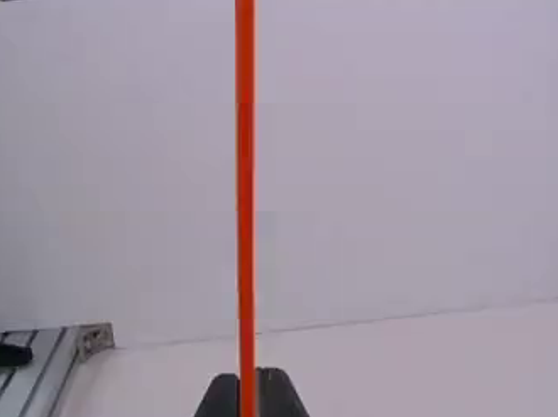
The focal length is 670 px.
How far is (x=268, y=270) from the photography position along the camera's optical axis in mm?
856

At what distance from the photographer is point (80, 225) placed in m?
0.824

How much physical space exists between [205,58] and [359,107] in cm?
19.2

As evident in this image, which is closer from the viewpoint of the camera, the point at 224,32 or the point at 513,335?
the point at 224,32

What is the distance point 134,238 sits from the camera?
2.733 feet

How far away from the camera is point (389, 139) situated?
2.650ft

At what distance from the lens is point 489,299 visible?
886 millimetres

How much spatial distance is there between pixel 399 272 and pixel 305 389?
0.666 ft

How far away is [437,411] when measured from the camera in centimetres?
70.8

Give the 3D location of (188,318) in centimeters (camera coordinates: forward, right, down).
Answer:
(87.2, -11.9, 14.2)

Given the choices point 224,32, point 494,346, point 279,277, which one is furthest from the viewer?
point 279,277

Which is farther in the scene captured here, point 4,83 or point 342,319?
point 342,319

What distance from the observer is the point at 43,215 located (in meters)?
0.817

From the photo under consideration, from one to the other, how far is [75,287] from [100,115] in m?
0.230

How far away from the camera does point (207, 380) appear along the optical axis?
79.3 cm

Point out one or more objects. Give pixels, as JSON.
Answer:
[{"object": "tie", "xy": [246, 88]}]

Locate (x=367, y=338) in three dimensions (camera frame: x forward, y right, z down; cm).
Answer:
(84.9, 11.0, 16.2)

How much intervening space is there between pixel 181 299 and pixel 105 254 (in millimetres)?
114
